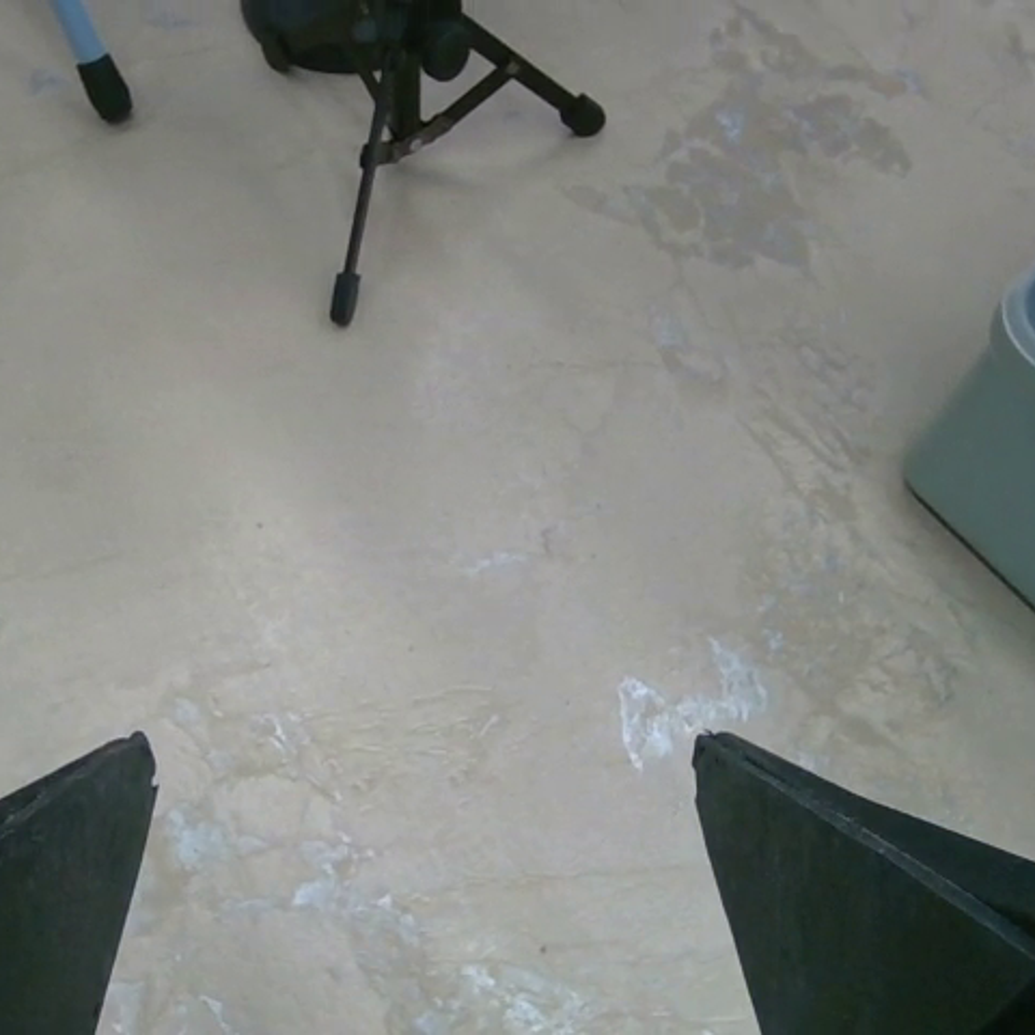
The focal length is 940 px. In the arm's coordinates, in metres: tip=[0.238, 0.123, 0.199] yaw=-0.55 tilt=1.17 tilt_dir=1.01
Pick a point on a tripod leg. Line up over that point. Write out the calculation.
Tripod leg: pixel (583, 117)
Going straight down, the gripper lands at: (411, 871)
Offset right in the image ≈ 0.082 m
Offset up in the image ≈ 0.334 m
Image right, in the arm's axes = (cos(yaw), sin(yaw)) = (cos(-0.55), sin(-0.55)) = (0.853, -0.523)
Image up, in the arm's axes = (-sin(yaw), cos(yaw)) = (0.523, 0.853)
Move = offset right · image right + offset up · image up = 0.082 · (0.853, -0.523) + 0.334 · (0.523, 0.853) = (0.245, 0.242) m
Target = tip + move = (0.238, 0.123) + (0.245, 0.242) = (0.483, 0.365) m
Length of the move = √(0.245² + 0.242²) = 0.344 m
Lined up to begin with (within 0.02 m)? 0.344 ≥ 0.02, so no
